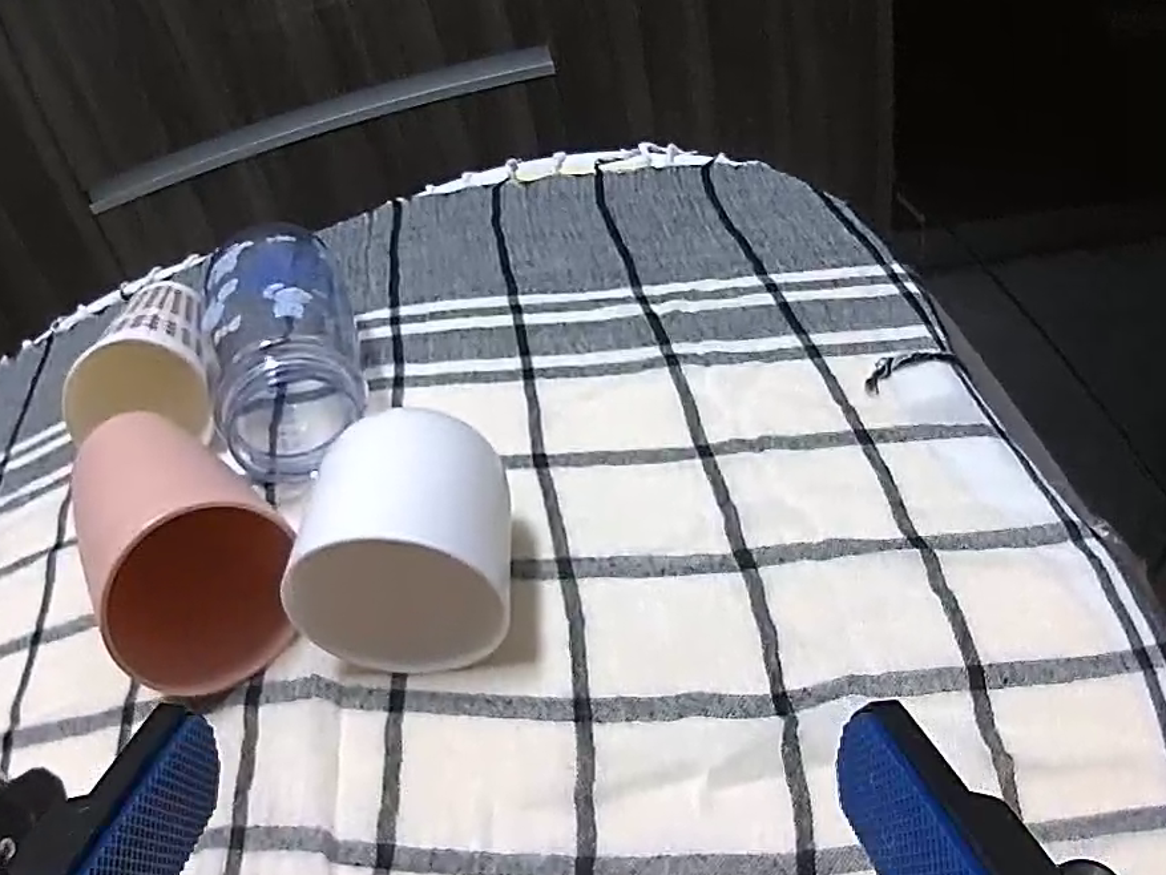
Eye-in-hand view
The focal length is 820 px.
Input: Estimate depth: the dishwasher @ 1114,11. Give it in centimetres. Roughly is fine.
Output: Maybe 40 cm.
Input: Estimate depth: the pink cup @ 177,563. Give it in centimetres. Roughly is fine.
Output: Maybe 27 cm.
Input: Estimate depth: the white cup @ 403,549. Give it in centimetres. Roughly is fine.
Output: Maybe 21 cm.
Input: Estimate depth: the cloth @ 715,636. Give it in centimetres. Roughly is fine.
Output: Maybe 24 cm.
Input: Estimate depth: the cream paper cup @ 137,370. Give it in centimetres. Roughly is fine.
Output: Maybe 32 cm.
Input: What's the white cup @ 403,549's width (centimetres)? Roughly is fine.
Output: I'd say 6 cm.
